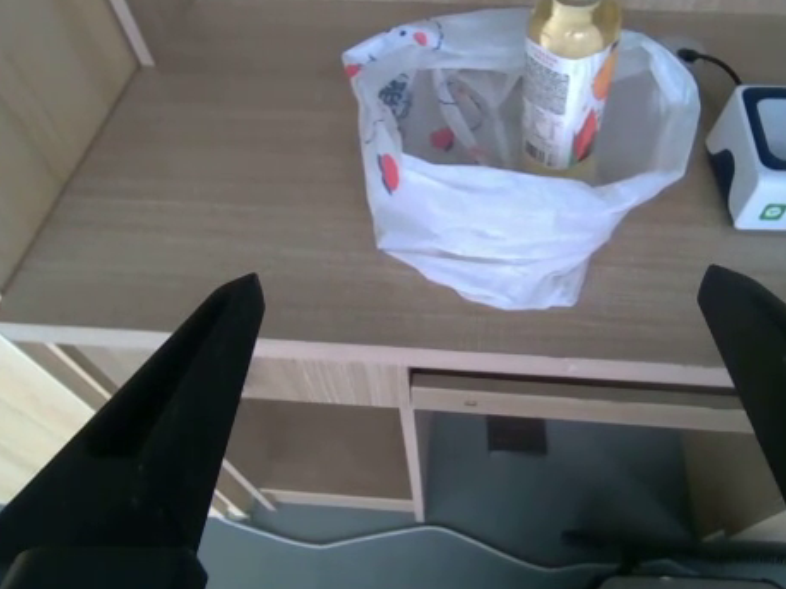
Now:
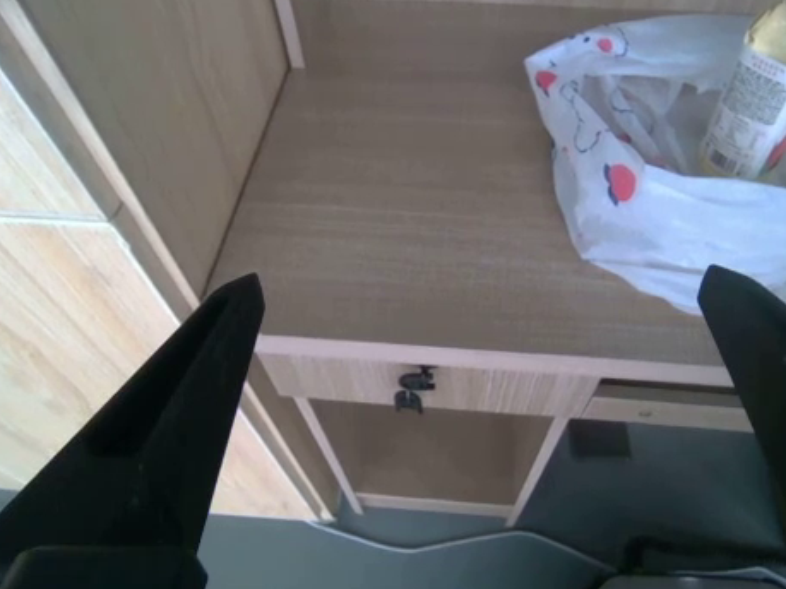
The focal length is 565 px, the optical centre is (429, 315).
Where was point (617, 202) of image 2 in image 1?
[391, 192]
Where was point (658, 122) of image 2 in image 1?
[488, 115]
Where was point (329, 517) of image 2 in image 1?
[240, 514]
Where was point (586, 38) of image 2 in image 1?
[402, 32]
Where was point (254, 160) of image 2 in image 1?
[84, 156]
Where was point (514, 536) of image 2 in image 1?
[425, 532]
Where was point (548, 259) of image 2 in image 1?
[351, 249]
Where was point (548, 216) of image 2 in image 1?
[360, 208]
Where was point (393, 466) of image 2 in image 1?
[299, 462]
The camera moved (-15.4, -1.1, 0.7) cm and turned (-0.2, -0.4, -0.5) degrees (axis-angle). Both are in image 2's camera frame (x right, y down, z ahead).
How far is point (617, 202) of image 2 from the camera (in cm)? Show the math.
Same point in image 1: (391, 192)
Lens distortion: small
Without the rotation = (391, 192) rotated by (0.2, 0.4, 0.5) degrees = (396, 190)
Parallax in x = 396 - 617 = -221 px
Pixels from centre = 396 - 429 = -33 px
Depth = (focal length · move right - pixels from centre · move ahead) / parallax = (565 · (-15.4) - (-33) · 0.7) / (-221) = (-8701 - (-23.1)) / (-221) = -8677.9 / (-221) = 39.3 cm
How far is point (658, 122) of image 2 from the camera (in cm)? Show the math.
Same point in image 1: (488, 115)
Lens distortion: small
Without the rotation = (488, 115) rotated by (0.2, 0.4, 0.5) degrees = (494, 113)
Parallax in x = 494 - 658 = -164 px
Pixels from centre = 494 - 429 = 65 px
Depth = (focal length · move right - pixels from centre · move ahead) / parallax = (565 · (-15.4) - 65 · 0.7) / (-164) = (-8701 - 45.5) / (-164) = -8746.5 / (-164) = 53.3 cm
